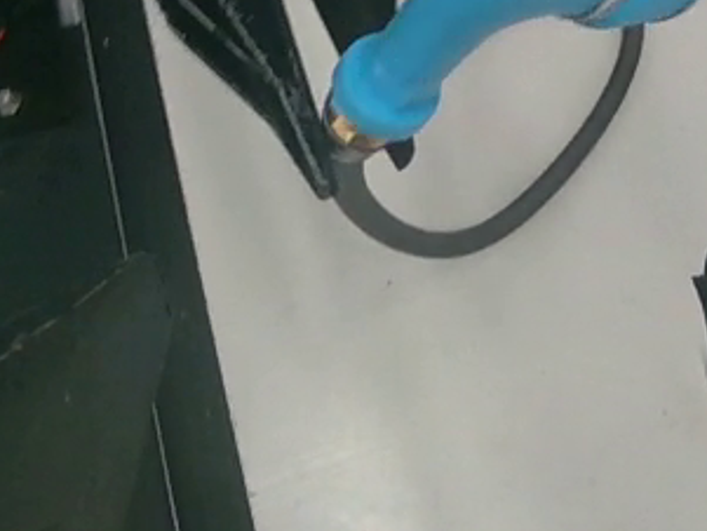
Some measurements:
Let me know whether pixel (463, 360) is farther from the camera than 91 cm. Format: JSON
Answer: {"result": false}
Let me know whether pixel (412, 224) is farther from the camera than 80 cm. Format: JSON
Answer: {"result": false}
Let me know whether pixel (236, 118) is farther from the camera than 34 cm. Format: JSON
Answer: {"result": true}
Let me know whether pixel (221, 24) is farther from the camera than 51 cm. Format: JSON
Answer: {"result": false}
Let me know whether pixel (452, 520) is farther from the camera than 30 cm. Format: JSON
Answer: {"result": true}
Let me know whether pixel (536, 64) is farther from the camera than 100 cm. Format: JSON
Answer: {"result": false}
